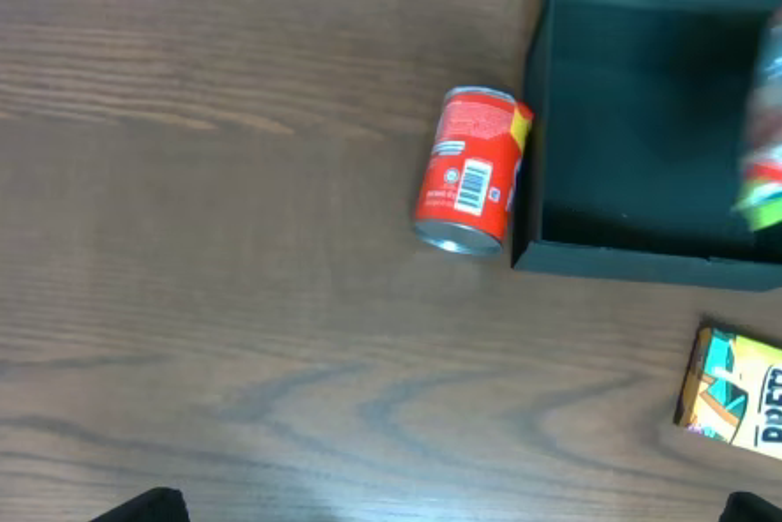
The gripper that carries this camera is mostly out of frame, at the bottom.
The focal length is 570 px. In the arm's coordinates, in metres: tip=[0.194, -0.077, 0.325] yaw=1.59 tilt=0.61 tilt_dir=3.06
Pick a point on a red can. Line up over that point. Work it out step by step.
Red can: pixel (462, 219)
Going straight down, the gripper lands at: (416, 430)
Error right in the image ~ 0.028 m
Error up in the image ~ 0.141 m
Image right, in the arm's axes = (cos(yaw), sin(yaw)) = (cos(1.59), sin(1.59)) = (-0.019, 1.000)
Image up, in the arm's axes = (-sin(yaw), cos(yaw)) = (-1.000, -0.019)
Move = error right * image right + error up * image up = 0.028 * (-0.019, 1.000) + 0.141 * (-1.000, -0.019) = (-0.142, 0.025) m
New position = tip + move = (0.194, -0.077) + (-0.142, 0.025) = (0.052, -0.052) m
Distance to move = sqrt((-0.142)**2 + 0.025**2) = 0.144 m
Already lined up (within 0.02 m)? 0.144 >= 0.02, so no
